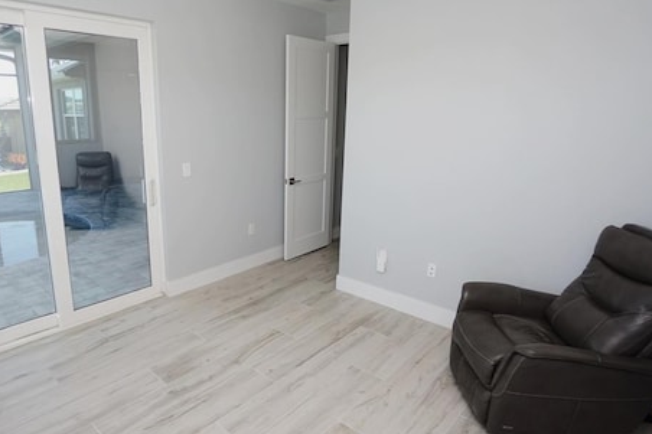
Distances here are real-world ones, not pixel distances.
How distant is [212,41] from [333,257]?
2623 mm

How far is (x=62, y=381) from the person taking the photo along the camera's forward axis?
237 centimetres

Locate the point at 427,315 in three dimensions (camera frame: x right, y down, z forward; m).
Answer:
(0.79, 0.78, 3.44)

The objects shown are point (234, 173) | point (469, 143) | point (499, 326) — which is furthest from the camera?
point (234, 173)

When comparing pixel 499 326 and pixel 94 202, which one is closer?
pixel 499 326

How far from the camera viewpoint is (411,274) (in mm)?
3495

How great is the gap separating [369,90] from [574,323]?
2117 millimetres

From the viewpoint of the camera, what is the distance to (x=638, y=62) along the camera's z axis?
2487 millimetres

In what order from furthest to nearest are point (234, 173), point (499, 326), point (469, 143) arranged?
1. point (234, 173)
2. point (469, 143)
3. point (499, 326)

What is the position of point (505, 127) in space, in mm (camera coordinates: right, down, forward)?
(1165, -594, 2915)

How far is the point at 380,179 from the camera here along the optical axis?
3.50m

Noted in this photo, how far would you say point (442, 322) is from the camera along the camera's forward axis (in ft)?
11.1

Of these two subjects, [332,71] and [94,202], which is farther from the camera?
[332,71]

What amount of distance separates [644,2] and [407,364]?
2.44m

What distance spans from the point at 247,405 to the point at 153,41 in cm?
276

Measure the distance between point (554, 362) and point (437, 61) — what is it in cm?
207

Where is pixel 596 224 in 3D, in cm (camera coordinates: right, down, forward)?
(161, 4, 274)

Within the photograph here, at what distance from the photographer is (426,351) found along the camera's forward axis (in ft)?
9.88

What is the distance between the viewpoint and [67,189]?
2.86m

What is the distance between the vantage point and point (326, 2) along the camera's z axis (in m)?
4.16

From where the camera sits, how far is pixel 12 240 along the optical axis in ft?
8.75

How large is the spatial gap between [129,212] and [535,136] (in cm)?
311

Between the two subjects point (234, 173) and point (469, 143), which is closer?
point (469, 143)
